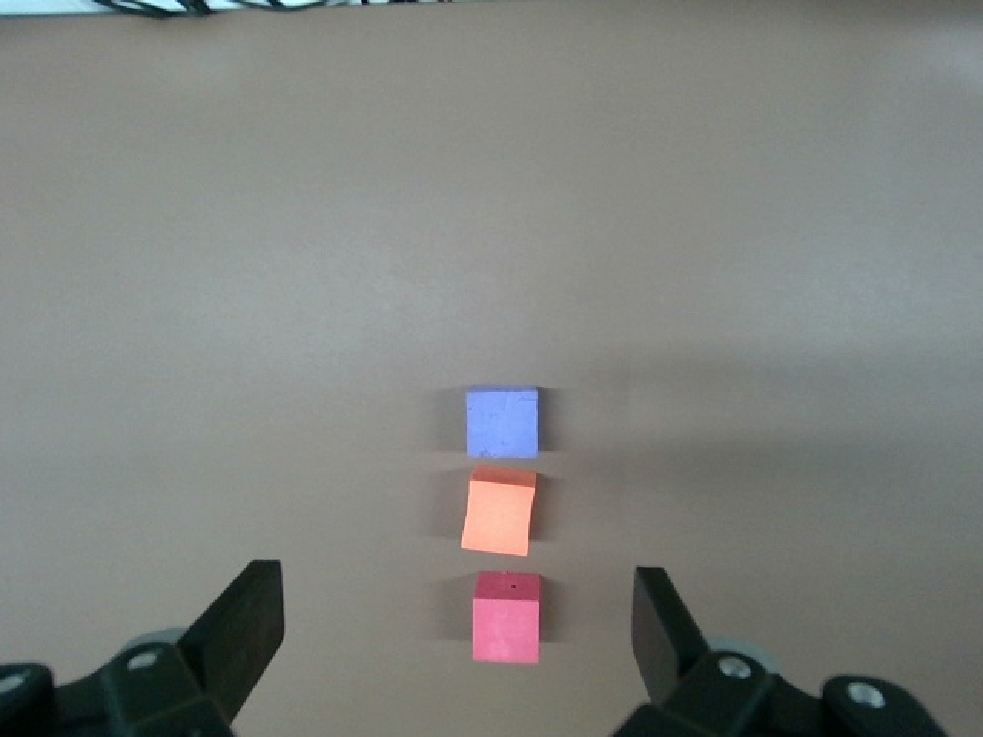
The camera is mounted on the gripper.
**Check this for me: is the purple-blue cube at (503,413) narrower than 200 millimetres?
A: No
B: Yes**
B: Yes

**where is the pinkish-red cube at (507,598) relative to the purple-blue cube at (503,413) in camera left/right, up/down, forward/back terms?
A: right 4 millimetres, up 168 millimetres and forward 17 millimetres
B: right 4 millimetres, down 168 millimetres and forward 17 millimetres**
B: right 4 millimetres, down 168 millimetres and forward 17 millimetres

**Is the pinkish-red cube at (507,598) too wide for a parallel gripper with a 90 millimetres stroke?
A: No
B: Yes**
A: No

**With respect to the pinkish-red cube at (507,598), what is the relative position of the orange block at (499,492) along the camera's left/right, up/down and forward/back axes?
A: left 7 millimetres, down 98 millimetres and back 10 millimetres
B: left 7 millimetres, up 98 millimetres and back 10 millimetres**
B: left 7 millimetres, up 98 millimetres and back 10 millimetres

